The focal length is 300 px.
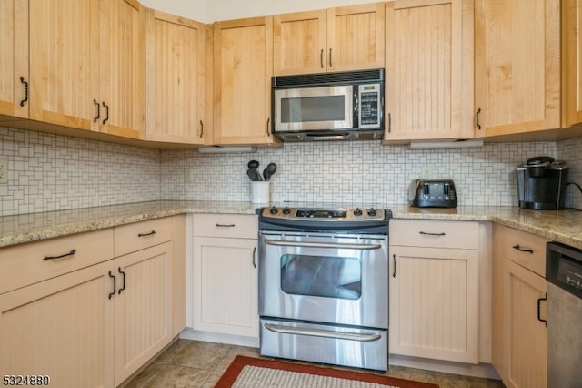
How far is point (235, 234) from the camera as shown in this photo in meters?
1.95

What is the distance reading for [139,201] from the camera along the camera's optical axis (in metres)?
2.41

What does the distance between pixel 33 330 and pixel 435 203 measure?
2.18 metres

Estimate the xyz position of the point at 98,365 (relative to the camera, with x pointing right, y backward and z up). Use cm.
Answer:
(-89, -137, -79)

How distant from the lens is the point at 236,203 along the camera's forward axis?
2.42 metres

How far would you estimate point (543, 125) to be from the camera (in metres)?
1.50

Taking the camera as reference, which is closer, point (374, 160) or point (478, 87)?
point (478, 87)

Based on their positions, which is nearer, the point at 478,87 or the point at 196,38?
the point at 478,87

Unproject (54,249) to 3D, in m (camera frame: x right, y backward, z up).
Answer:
(-0.92, -1.15, -0.21)

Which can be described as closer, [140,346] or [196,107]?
[140,346]

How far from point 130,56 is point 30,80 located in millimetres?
701

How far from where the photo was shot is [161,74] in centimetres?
203

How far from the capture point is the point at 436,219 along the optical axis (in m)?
1.68

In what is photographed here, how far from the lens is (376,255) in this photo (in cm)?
172

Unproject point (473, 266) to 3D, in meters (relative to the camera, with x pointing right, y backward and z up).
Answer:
(1.02, -1.64, -0.40)

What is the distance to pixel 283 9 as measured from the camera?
2.41 m

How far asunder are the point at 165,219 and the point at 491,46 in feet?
7.27

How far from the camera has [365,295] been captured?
1741 mm

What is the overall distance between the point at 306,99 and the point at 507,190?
1.58m

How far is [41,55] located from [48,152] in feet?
1.97

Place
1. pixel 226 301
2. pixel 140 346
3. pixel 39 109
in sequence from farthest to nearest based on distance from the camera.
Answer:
pixel 226 301 → pixel 140 346 → pixel 39 109

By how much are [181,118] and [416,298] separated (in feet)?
6.42

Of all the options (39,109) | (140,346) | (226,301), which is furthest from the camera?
(226,301)
